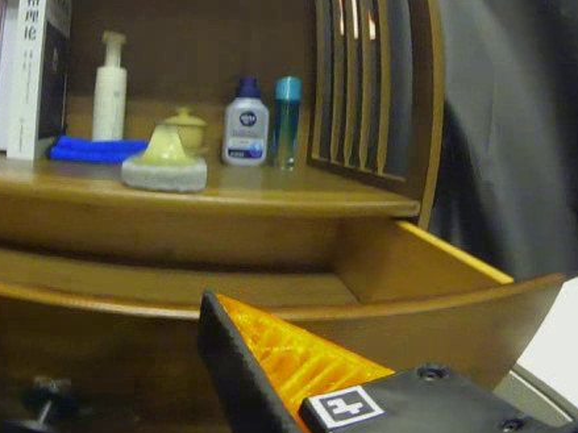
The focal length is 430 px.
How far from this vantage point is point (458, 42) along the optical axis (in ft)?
3.562

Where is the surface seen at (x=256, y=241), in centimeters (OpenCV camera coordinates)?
(-3.6, 3.2, 49.1)

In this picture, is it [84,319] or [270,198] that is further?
[270,198]

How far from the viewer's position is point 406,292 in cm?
36.0

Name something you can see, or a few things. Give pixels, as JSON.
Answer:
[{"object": "countertop", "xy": [302, 190]}, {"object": "dark drawer knob", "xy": [45, 416]}]

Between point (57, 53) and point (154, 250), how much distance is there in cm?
33.3

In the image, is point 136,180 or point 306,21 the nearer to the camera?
point 136,180

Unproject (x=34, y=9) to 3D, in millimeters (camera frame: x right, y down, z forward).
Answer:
(-283, -278, 383)

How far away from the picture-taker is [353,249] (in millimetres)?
468

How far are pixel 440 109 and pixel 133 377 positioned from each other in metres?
0.337

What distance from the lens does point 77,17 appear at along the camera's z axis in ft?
1.834

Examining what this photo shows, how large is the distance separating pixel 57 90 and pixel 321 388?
1.859ft

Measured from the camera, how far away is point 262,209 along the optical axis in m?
0.353

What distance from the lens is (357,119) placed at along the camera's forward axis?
1.880 feet

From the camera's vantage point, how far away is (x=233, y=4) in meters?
0.624

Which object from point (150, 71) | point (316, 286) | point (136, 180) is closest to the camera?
point (136, 180)

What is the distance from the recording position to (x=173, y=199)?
33.3cm

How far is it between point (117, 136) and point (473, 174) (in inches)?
33.99
